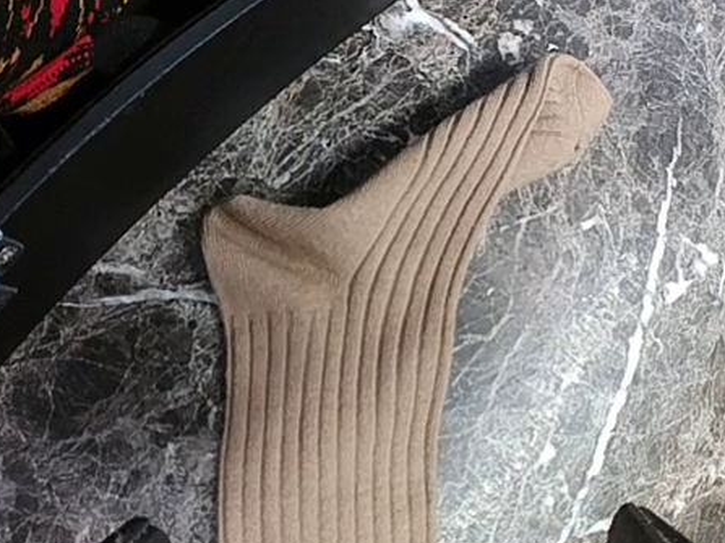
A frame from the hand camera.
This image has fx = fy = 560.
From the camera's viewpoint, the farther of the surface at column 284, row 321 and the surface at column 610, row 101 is the surface at column 610, row 101.
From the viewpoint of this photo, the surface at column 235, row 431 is 174 millimeters away.
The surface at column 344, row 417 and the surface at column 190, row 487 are 57 millimeters apart.
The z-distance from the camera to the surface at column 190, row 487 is 170 millimeters.
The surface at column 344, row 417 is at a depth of 176 millimeters.
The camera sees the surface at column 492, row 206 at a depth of 187 millimeters.
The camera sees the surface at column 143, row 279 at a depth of 176 millimeters.
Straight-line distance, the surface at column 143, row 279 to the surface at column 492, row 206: 121 millimeters.
